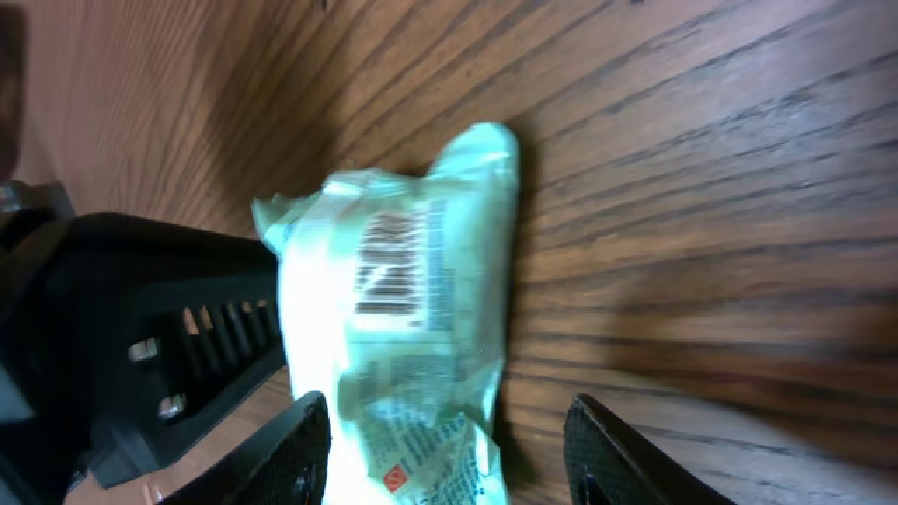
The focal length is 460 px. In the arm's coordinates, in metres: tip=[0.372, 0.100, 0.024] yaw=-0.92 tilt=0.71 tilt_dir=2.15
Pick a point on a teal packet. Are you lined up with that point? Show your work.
Teal packet: at (390, 246)
Where the gripper would land if lowered vertically: (529, 347)
Gap right in the picture ≈ -0.021 m
Gap up in the picture ≈ 0.032 m
Picture right, in the arm's axes = (cos(yaw), sin(yaw)) = (cos(-0.92), sin(-0.92)) = (0.606, -0.796)
Picture up, in the arm's axes = (-sin(yaw), cos(yaw)) = (0.796, 0.606)
Move = gap right × picture right + gap up × picture up = -0.021 × (0.606, -0.796) + 0.032 × (0.796, 0.606) = (0.013, 0.036) m
Goal = tip + move = (0.372, 0.100) + (0.013, 0.036) = (0.385, 0.136) m
Distance to move = √(0.013² + 0.036²) = 0.038 m
Lined up (within 0.02 m)? 0.038 ≥ 0.02, so no
